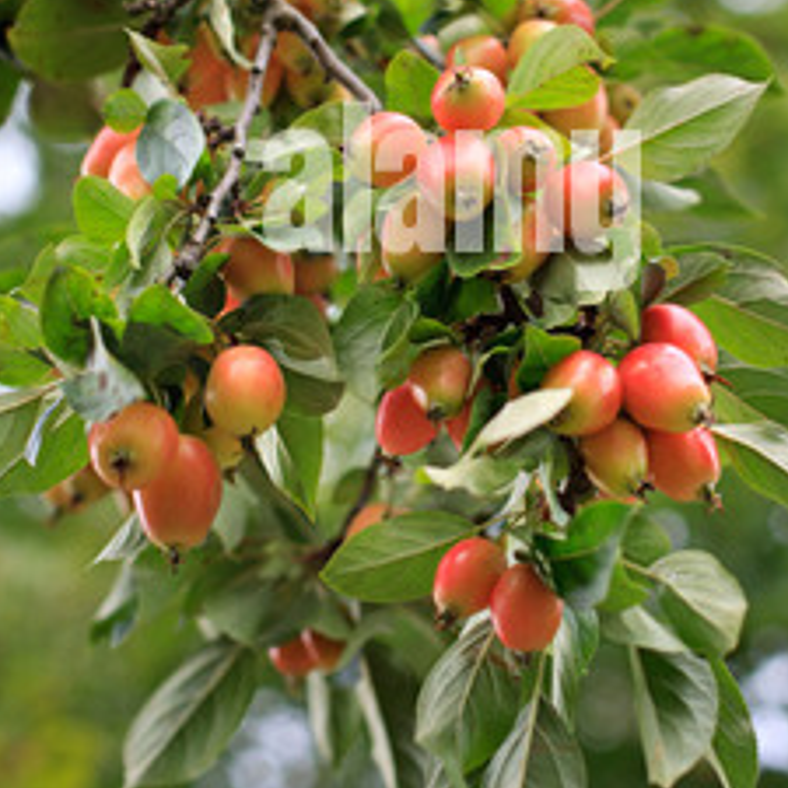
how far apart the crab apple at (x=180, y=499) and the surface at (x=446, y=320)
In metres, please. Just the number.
0.091

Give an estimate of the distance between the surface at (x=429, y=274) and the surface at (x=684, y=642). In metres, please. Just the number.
0.132

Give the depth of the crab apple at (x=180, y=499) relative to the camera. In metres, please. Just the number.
0.553

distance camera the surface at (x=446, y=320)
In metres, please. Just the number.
0.583

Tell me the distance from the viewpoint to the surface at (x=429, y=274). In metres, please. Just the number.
0.579

